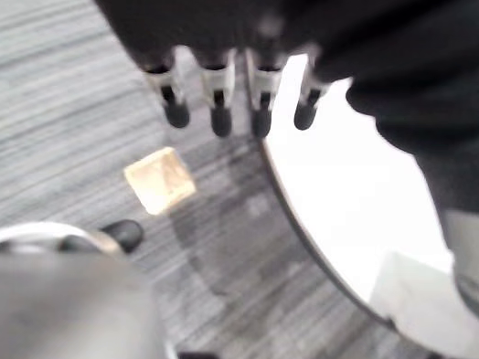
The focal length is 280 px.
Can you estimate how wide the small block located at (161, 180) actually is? Somewhere near 119 millimeters.
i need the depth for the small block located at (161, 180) About 579 millimeters.
